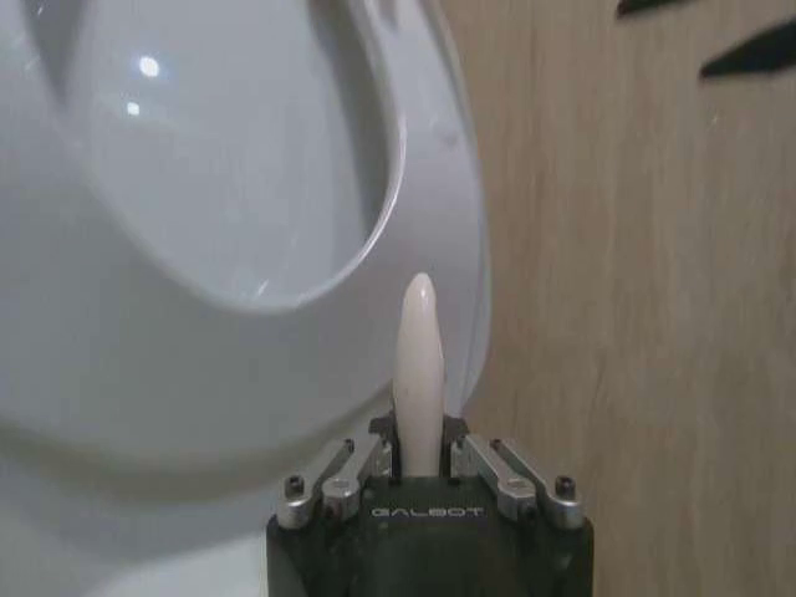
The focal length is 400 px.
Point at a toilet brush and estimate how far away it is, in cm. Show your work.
Pixel: (418, 374)
Endpoints: (394, 375), (444, 375)
Size in pixels = 444 - 394 = 50 px
Real size: about 2.2 cm
Depth = focal length * real size / size in pixels = 400 * 2.2 / 50 = 17.6 cm
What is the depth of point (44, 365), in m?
0.165
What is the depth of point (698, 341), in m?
0.476
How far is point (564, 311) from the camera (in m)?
0.606
